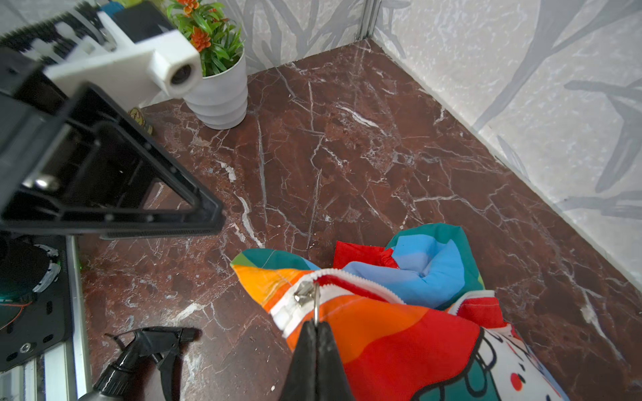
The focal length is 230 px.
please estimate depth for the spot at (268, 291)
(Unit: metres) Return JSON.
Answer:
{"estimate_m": 0.123}
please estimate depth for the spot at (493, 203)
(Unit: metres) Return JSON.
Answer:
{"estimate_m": 0.395}
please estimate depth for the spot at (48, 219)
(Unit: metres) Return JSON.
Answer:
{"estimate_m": 0.095}
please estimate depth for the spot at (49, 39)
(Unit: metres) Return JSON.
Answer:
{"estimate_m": 0.131}
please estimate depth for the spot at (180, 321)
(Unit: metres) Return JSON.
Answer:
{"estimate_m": 0.292}
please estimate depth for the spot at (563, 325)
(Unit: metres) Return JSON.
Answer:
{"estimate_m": 0.314}
